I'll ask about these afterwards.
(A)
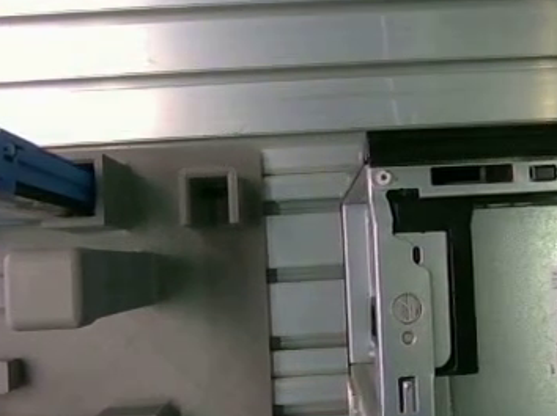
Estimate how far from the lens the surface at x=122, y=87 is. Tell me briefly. Somewhere near 37.9 centimeters.
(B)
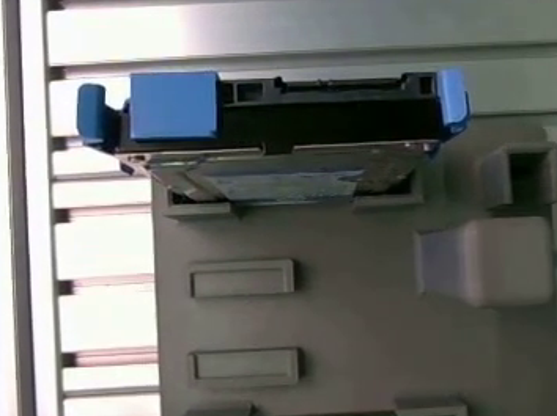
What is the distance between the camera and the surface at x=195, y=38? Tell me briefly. That's 35.6 centimeters.
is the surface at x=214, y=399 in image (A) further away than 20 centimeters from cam yes
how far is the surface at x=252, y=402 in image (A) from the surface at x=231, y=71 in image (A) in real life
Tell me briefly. About 19.5 centimeters apart.
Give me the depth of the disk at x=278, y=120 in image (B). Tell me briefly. The camera is 19.1 centimeters from the disk at x=278, y=120 in image (B).
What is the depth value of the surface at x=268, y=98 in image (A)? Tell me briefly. That's 37.4 centimeters.
